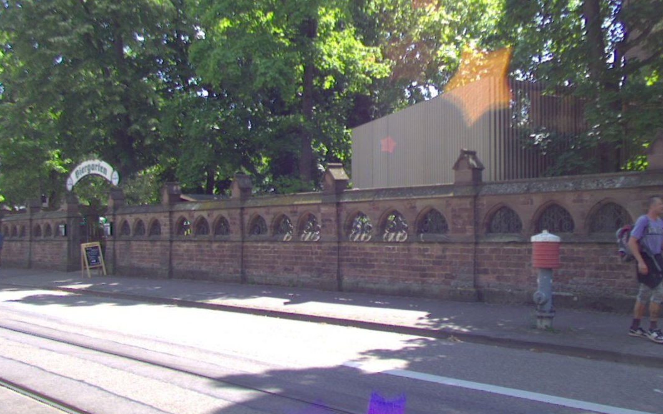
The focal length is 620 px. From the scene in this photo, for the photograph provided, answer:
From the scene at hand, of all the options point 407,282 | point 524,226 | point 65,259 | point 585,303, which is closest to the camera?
point 585,303

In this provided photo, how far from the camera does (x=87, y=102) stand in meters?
25.3

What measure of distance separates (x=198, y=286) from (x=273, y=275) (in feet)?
8.16

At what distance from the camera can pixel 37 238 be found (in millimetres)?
26248

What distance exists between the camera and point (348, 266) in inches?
544

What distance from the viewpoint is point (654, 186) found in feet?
30.7

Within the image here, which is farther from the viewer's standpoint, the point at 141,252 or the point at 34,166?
the point at 34,166

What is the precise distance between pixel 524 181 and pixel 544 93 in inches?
141

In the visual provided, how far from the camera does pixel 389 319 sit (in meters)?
10.4

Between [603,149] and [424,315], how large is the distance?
18.5 ft

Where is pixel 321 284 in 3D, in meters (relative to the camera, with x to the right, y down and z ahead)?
(-0.22, 1.73, 14.21)

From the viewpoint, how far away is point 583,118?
46.3ft

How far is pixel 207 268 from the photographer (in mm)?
17606

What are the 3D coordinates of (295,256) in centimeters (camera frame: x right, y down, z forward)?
(-84, 117, 1499)

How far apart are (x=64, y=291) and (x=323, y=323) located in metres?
10.3

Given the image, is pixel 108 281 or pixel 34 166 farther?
pixel 34 166

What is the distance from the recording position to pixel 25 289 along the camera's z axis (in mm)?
18690

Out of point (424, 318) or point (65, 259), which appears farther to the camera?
point (65, 259)

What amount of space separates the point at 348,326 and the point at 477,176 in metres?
3.84

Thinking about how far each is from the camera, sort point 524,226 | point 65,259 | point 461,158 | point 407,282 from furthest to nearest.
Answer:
point 65,259 → point 407,282 → point 461,158 → point 524,226

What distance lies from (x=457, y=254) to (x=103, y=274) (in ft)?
45.5

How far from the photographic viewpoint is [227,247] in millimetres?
16888

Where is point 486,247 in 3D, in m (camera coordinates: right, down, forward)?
(2.90, 0.73, 11.45)
